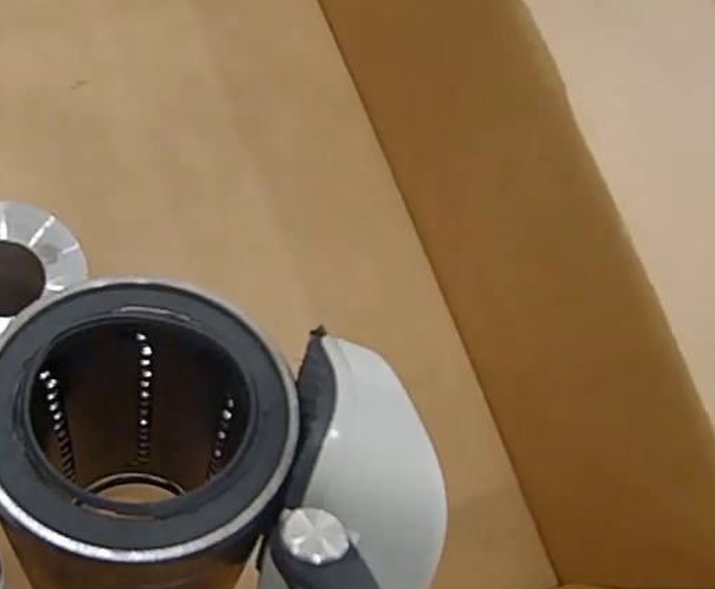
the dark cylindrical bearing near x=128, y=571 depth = 9 cm
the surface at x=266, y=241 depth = 21 cm
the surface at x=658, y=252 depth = 18 cm
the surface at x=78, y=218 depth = 19 cm
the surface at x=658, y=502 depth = 18 cm
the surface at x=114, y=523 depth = 9 cm
